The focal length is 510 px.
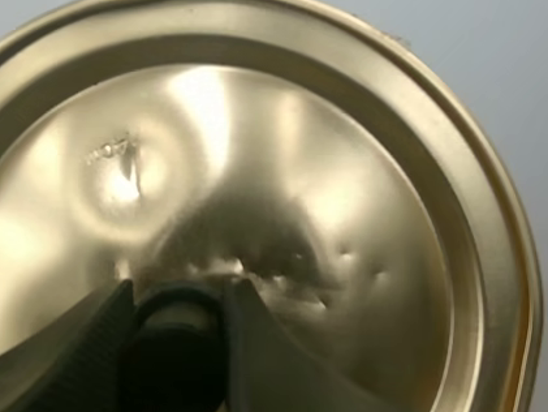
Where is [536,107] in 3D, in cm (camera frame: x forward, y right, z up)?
(42.9, 21.6, 8.2)

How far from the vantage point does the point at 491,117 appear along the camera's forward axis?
1.431 feet

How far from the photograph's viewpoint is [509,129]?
16.94 inches

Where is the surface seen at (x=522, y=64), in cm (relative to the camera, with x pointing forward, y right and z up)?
(42.3, 20.3, 11.6)

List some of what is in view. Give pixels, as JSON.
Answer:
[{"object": "lid", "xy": [199, 151]}]

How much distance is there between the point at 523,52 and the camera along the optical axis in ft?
1.39

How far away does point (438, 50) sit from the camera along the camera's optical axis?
0.42 metres

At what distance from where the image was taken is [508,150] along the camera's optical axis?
444 millimetres

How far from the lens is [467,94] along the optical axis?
1.397ft

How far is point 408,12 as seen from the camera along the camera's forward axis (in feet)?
1.38

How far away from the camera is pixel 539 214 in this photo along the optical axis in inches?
17.97
